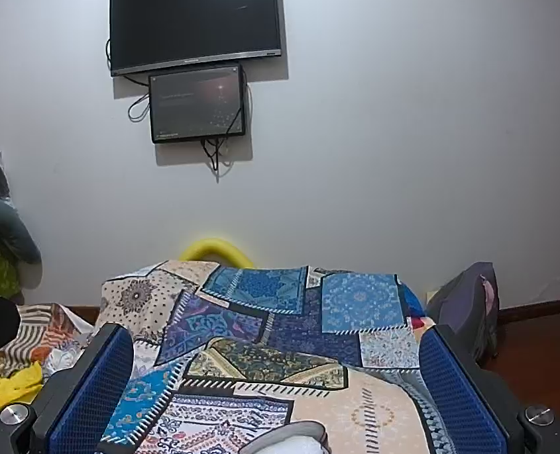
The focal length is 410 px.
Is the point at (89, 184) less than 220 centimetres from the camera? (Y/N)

Y

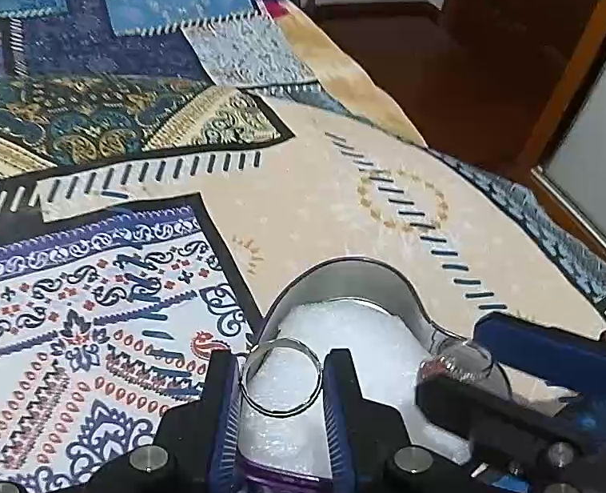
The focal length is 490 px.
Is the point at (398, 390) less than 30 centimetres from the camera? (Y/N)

Y

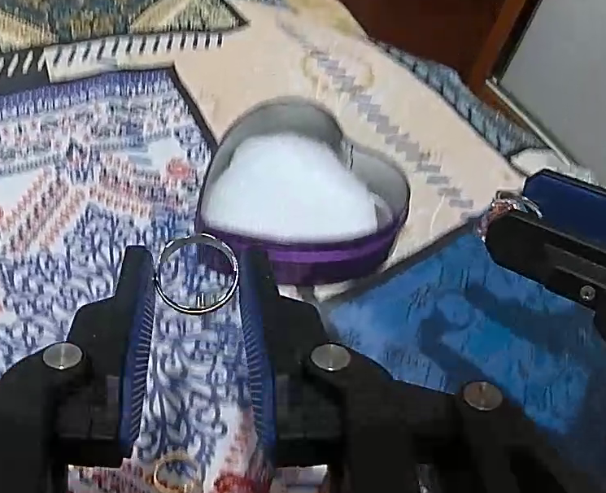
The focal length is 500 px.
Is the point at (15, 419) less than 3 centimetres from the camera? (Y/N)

N

